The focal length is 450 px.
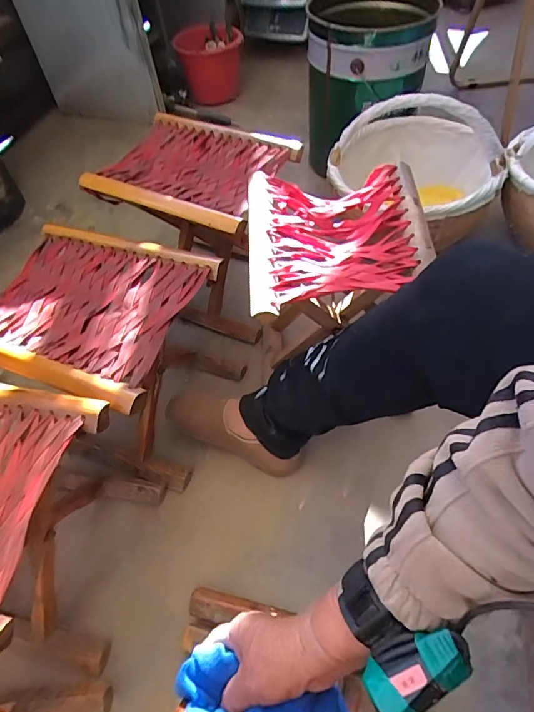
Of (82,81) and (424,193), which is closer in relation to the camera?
(424,193)

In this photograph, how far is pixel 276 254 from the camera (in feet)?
2.08

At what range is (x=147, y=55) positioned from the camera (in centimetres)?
125.4

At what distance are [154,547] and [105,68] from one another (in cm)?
126.0

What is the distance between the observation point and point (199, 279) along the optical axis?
0.65 metres

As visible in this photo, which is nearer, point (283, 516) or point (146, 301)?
point (146, 301)

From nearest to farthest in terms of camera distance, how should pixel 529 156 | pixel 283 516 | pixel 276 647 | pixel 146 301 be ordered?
pixel 276 647 → pixel 146 301 → pixel 283 516 → pixel 529 156

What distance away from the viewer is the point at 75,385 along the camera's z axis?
556mm

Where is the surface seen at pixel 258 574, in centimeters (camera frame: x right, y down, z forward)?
(-1.3, 33.0, 68.6)

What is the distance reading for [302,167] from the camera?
1.23 m

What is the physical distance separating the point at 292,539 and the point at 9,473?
16.29 inches

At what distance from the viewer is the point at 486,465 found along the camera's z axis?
28.5 centimetres

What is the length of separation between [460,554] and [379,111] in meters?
0.82

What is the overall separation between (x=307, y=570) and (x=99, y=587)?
0.31 meters

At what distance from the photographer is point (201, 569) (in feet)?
2.27

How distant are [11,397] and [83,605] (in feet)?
1.11

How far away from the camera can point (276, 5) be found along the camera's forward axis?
1.43m

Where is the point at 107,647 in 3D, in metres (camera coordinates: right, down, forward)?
(-0.218, 0.400, 0.622)

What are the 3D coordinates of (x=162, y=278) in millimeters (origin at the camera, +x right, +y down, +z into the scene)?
(-148, -109, 640)

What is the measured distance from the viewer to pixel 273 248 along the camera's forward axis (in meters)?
0.64

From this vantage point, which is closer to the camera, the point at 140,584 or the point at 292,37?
the point at 140,584

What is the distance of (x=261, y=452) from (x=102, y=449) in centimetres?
28.1

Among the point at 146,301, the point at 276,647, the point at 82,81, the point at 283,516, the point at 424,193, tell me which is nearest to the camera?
the point at 276,647
